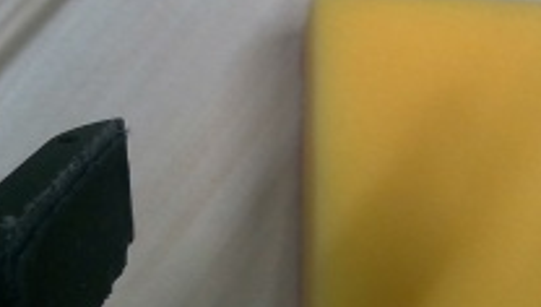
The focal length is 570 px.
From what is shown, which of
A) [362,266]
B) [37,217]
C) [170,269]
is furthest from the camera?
[170,269]

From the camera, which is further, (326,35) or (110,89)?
(110,89)

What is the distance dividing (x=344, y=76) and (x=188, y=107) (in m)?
0.05

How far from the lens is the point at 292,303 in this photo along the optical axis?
0.503 feet

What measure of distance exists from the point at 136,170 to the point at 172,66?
3.0cm

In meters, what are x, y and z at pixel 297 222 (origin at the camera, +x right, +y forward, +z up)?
(0.008, 0.156, -0.019)

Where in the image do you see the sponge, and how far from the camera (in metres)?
[451,201], 0.130 metres

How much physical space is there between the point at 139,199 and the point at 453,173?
0.266ft

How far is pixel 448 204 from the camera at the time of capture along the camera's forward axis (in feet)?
0.43

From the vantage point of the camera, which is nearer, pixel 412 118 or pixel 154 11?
pixel 412 118

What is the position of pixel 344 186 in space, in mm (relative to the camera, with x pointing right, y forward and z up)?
(17, 130, -7)

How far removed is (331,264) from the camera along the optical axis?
12.7cm

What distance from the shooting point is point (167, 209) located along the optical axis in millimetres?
153

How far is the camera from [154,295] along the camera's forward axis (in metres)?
0.15

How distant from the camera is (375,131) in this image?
132 millimetres

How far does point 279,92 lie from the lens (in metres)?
0.16

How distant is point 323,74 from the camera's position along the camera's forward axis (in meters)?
0.13

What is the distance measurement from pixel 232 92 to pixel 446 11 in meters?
0.06
